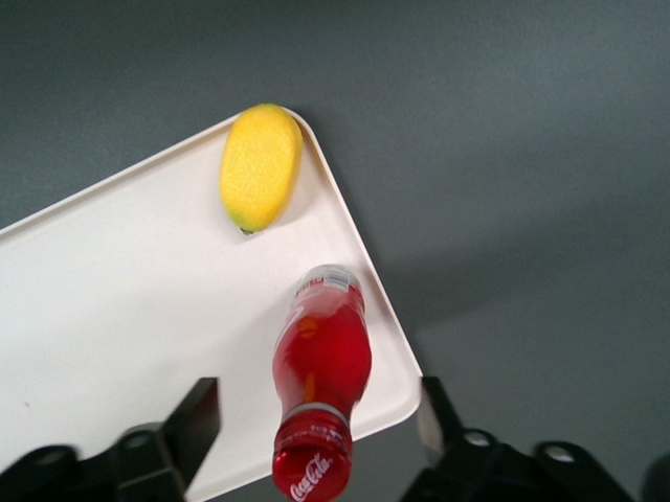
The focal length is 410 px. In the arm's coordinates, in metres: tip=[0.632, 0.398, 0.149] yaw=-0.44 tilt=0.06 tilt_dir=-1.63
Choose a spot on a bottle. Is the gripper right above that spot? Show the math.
Bottle: pixel (321, 361)
Spot straight below the gripper: (314, 390)
Gap right in the picture ≈ 0.004 m
Gap up in the picture ≈ 0.006 m
Picture right, in the arm's axes = (cos(yaw), sin(yaw)) = (cos(-0.44), sin(-0.44)) = (0.905, -0.426)
Picture up, in the arm's axes = (-sin(yaw), cos(yaw)) = (0.426, 0.905)
Move = gap right × picture right + gap up × picture up = 0.004 × (0.905, -0.426) + 0.006 × (0.426, 0.905) = (0.006, 0.004) m
Goal = tip + move = (0.632, 0.398) + (0.006, 0.004) = (0.638, 0.402) m
Length of the move = √(0.006² + 0.004²) = 0.007 m
Lined up (within 0.02 m)? 0.007 < 0.02, so yes
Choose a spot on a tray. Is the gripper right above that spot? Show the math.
Tray: pixel (136, 293)
Spot straight below the gripper: (314, 390)
Gap right in the picture ≈ -0.142 m
Gap up in the picture ≈ -0.004 m
Picture right, in the arm's axes = (cos(yaw), sin(yaw)) = (cos(-0.44), sin(-0.44)) = (0.905, -0.426)
Picture up, in the arm's axes = (-sin(yaw), cos(yaw)) = (0.426, 0.905)
Move = gap right × picture right + gap up × picture up = -0.142 × (0.905, -0.426) + (-0.004) × (0.426, 0.905) = (-0.130, 0.057) m
Goal = tip + move = (0.632, 0.398) + (-0.130, 0.057) = (0.502, 0.455) m
Length of the move = √((-0.130)² + 0.057²) = 0.142 m
Lined up (within 0.02 m)? 0.142 ≥ 0.02, so no
